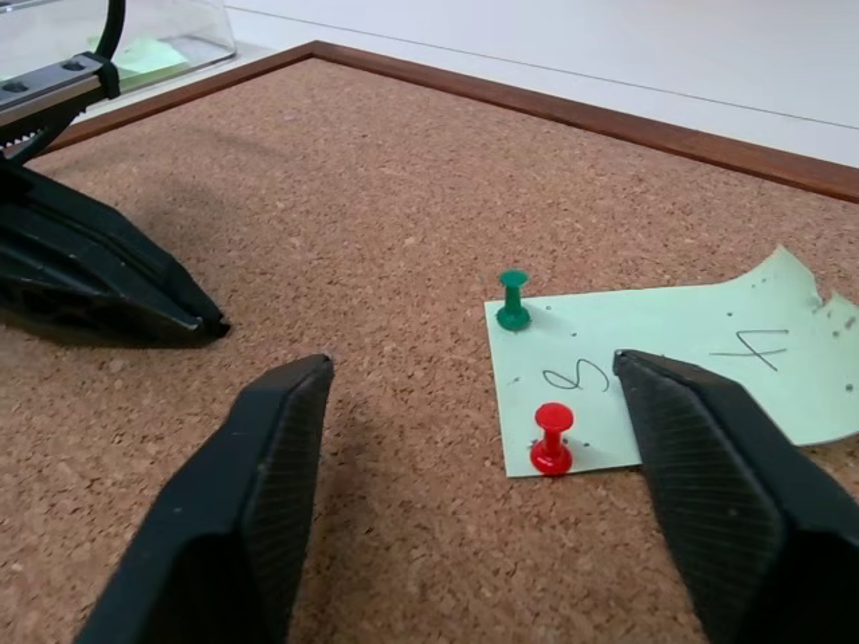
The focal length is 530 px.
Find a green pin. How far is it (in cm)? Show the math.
Position in the image: (513, 299)
Edges: (514, 269), (514, 330)
Apparent span = 330 - 269 = 61 px
Real span ≈ 1.5 cm
Depth = focal length × real span / apparent span = 530 × 1.5 / 61 = 13.0 cm
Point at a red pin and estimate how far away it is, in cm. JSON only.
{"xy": [550, 438], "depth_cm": 9.4}
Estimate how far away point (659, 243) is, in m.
0.146
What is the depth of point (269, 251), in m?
0.159
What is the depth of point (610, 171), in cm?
17.8
